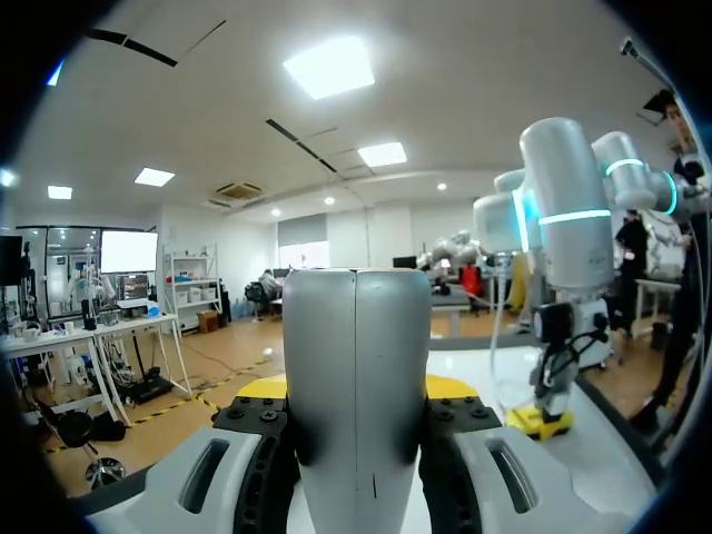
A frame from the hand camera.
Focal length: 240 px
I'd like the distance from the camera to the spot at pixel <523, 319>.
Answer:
Depth: 75.4 in.
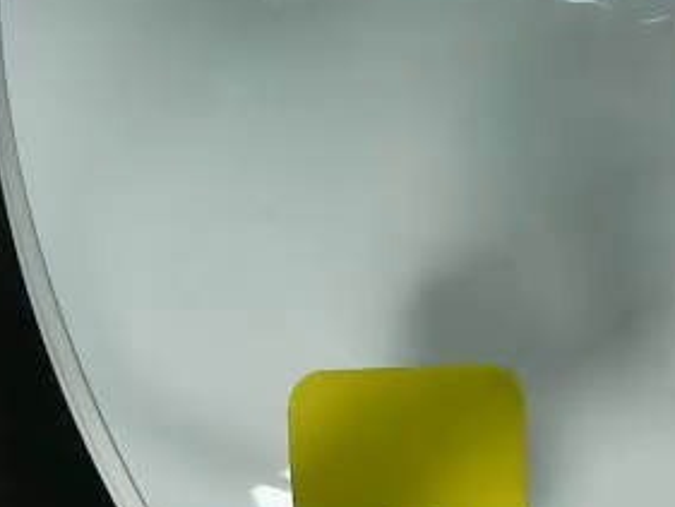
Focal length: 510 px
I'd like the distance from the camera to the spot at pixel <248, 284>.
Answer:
Depth: 8.2 in.
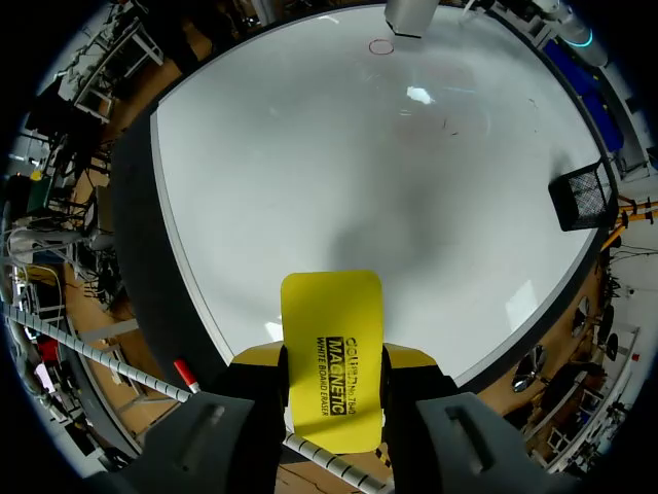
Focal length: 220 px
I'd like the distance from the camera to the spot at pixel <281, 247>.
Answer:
Depth: 7.8 in.
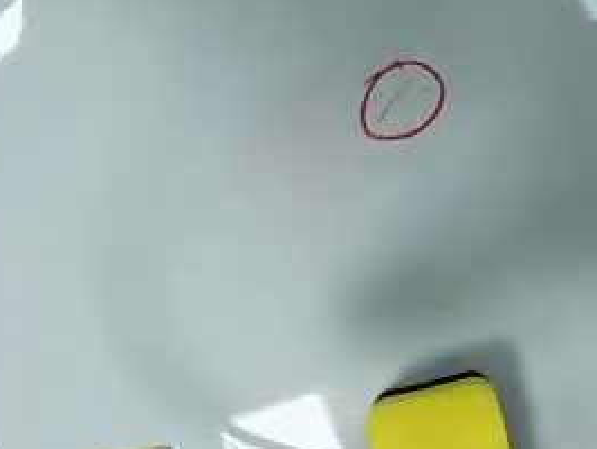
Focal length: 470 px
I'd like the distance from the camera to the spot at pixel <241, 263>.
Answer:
Depth: 8.3 in.
